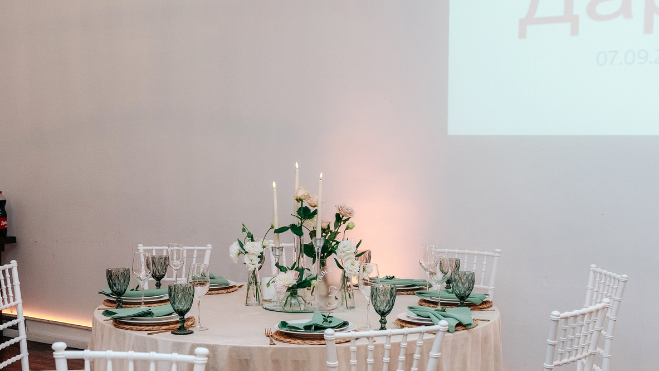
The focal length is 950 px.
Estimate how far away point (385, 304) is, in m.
3.240
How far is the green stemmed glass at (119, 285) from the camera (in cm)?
374.9
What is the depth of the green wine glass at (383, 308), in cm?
328.4
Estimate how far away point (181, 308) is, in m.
3.363
